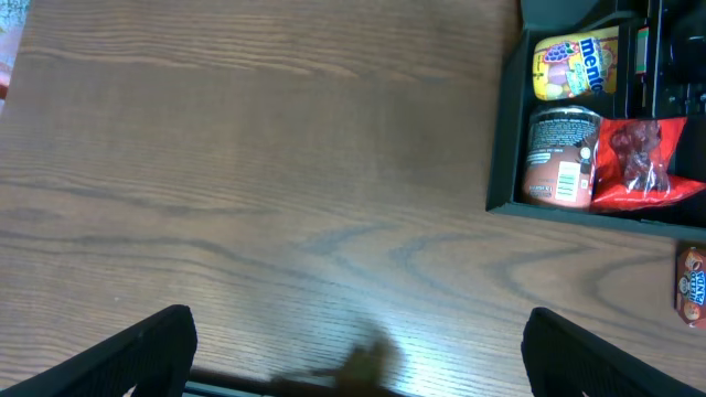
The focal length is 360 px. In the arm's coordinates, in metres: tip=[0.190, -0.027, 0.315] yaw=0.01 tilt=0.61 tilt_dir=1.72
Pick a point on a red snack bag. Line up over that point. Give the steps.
Red snack bag: at (635, 186)
Going straight down, the gripper lands at: (381, 269)
Error right in the picture ~ 0.248 m
Error up in the picture ~ 0.085 m
Picture right, in the arm's axes = (cos(yaw), sin(yaw)) = (cos(0.01), sin(0.01)) = (1.000, 0.010)
Picture up, in the arm's axes = (-sin(yaw), cos(yaw)) = (-0.010, 1.000)
Move = error right * picture right + error up * picture up = 0.248 * (1.000, 0.010) + 0.085 * (-0.010, 1.000) = (0.247, 0.087) m
New position = tip + move = (0.190, -0.027) + (0.247, 0.087) = (0.437, 0.060) m
Length of the move = sqrt(0.247**2 + 0.087**2) = 0.262 m
Lined up before moving (within 0.02 m)? 0.262 >= 0.02, so no
